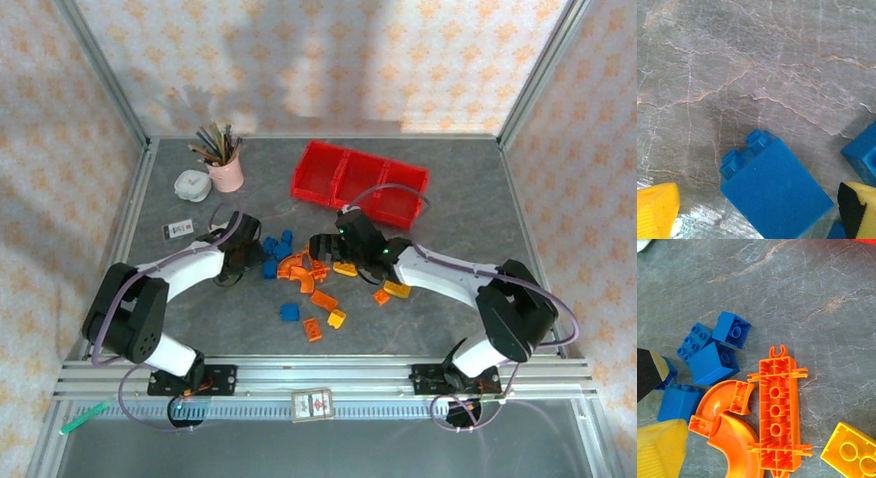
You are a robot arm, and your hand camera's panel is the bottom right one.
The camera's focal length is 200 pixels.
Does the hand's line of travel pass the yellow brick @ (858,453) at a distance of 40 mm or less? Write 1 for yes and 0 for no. 0
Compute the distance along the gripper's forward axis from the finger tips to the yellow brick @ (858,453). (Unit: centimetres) 3.1
